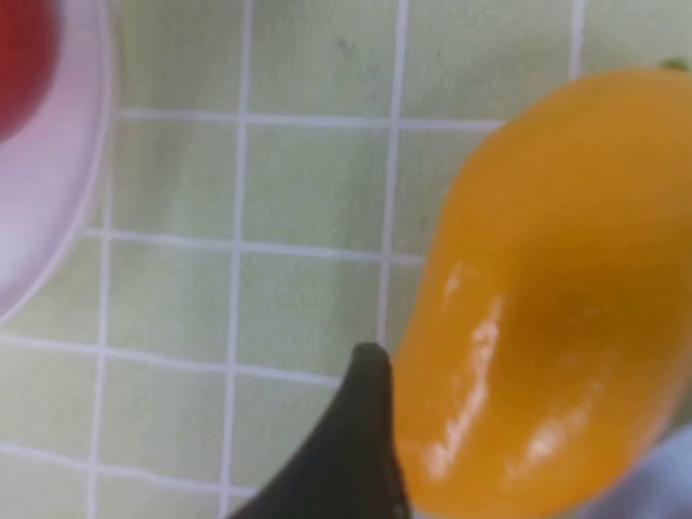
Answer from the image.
Checking: how far is the point at <95, 109> from my camera right now? Say it as you would aloud.
Answer:
Twenty-one centimetres
From the camera, how far is the point at <506, 41>? Say it as you would aloud.
Answer:
Eighteen centimetres
distance camera the point at <256, 94>
Say it as you would aloud.
Answer:
Twenty centimetres
Judging from the image, how far is the point at <194, 69> from the point at <506, 41>? Say it as you would aloud.
Answer:
Nine centimetres
Range to the point at <71, 413>? Say it as you would aloud.
Answer:
Twenty-two centimetres
Find the real distance, not the image one, between the point at <256, 94> and the point at <71, 413>. Say it as you would aloud.
Answer:
Twelve centimetres
How far away from the viewer does the point at <262, 156> sit? Say it as you would aloud.
Answer:
Twenty centimetres
How far away from the viewer does the point at <120, 225> sit? Say it as you would aloud.
Answer:
Twenty-one centimetres
